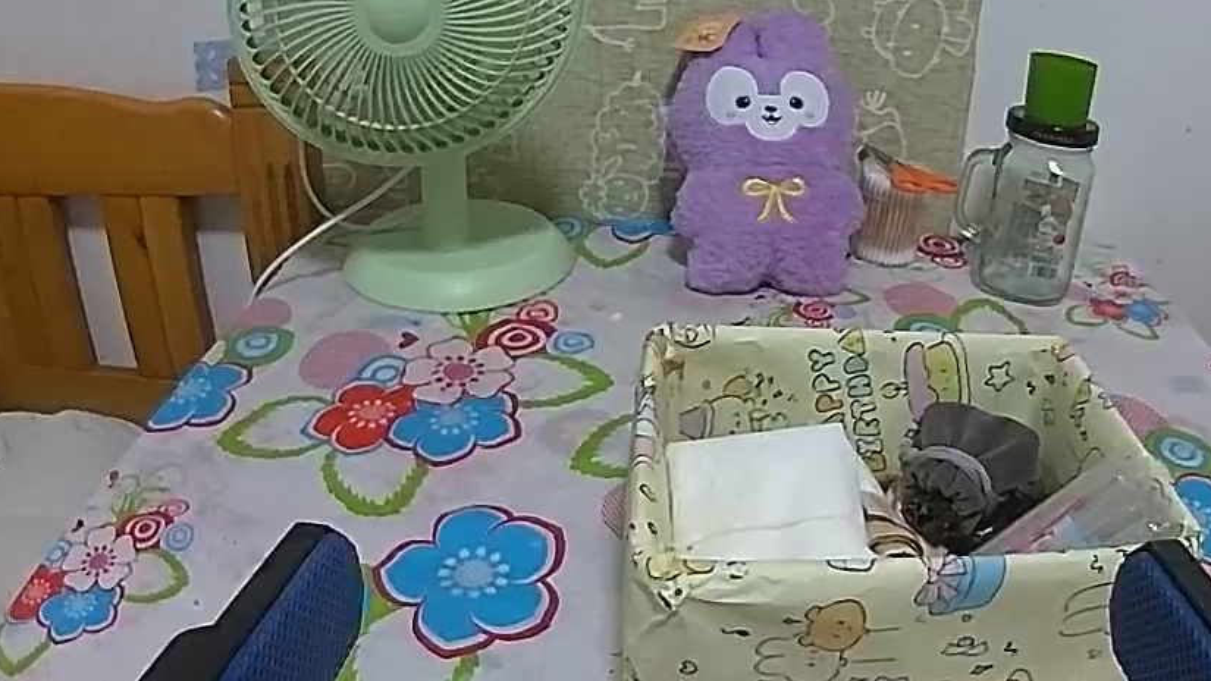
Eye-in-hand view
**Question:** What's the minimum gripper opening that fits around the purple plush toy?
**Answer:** 13.0 cm

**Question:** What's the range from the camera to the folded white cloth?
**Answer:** 31.6 cm

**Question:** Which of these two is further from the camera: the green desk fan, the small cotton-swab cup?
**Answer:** The small cotton-swab cup

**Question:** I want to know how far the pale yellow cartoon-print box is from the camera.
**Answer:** 27.0 cm

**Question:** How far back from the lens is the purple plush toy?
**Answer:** 63.6 cm

